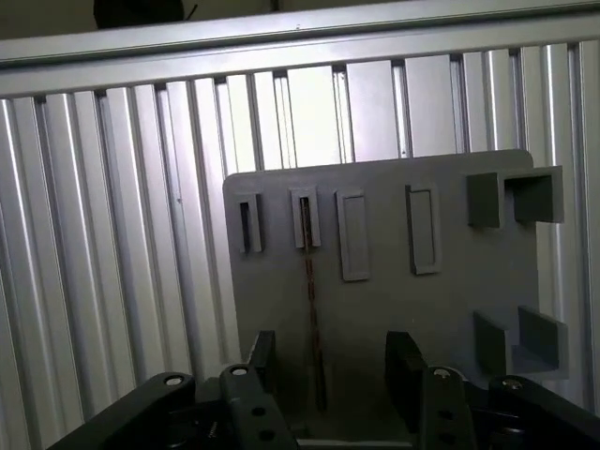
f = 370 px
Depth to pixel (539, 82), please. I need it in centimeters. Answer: 25 cm
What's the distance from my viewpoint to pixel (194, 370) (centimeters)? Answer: 26 cm
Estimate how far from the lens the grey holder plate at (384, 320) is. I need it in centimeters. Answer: 25 cm
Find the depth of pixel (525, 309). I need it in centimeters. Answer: 25 cm
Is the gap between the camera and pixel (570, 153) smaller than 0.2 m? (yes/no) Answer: no
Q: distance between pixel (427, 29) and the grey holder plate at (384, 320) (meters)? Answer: 0.20 m
